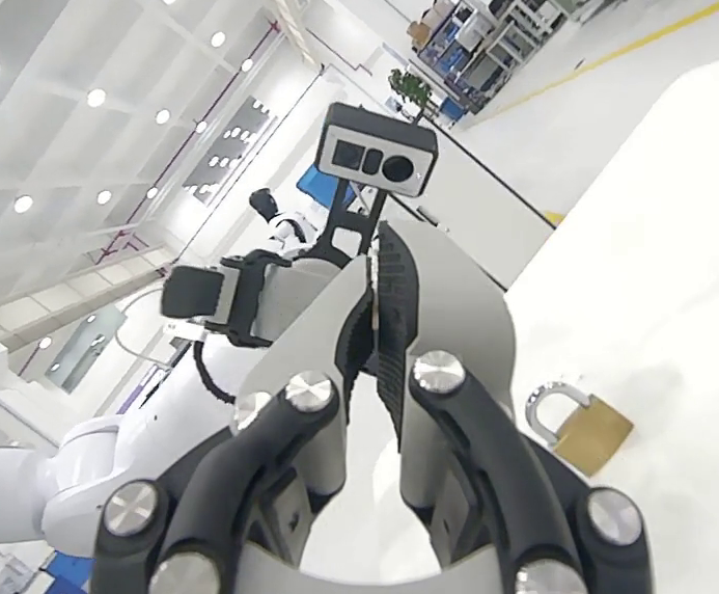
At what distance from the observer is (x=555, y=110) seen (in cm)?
352.5

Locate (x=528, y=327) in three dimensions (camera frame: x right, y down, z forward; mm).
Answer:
(168, 28, 496)

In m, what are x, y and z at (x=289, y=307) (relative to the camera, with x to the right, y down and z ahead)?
(-0.034, 0.004, 0.250)

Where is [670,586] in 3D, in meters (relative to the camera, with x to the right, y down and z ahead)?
(0.140, 0.130, 0.228)

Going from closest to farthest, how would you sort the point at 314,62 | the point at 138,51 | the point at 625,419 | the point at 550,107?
the point at 625,419
the point at 550,107
the point at 138,51
the point at 314,62

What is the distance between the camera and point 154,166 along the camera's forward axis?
18.850 ft

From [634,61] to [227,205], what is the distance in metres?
4.325

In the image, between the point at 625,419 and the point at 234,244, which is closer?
the point at 625,419

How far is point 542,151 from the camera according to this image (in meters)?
3.170

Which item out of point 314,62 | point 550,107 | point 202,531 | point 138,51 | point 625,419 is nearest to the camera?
point 202,531

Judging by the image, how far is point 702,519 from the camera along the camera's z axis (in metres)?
0.233

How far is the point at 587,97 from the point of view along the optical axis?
307.4 cm

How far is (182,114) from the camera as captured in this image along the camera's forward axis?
5608 millimetres

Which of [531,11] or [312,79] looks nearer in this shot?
[531,11]

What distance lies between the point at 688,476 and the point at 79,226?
20.487 feet

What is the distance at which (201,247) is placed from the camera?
5.753 meters

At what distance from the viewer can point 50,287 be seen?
5.526m

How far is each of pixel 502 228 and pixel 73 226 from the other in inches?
200.00

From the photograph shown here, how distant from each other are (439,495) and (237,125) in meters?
6.216

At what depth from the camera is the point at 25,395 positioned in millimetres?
4597

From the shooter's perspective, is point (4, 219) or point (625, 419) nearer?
point (625, 419)

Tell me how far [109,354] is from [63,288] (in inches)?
36.32

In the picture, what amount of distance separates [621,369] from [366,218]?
203 mm
